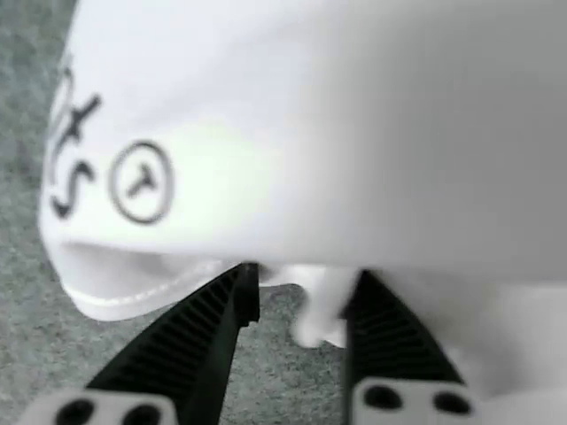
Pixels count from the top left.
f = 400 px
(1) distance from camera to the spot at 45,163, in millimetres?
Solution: About 111 millimetres.
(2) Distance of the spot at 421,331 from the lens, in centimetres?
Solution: About 9.8 centimetres.
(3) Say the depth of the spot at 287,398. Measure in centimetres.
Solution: About 16.8 centimetres.
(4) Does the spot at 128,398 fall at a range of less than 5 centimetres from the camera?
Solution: No.
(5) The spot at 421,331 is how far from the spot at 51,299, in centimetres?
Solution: About 12.1 centimetres.
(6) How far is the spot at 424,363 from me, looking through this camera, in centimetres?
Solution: About 8.8 centimetres.
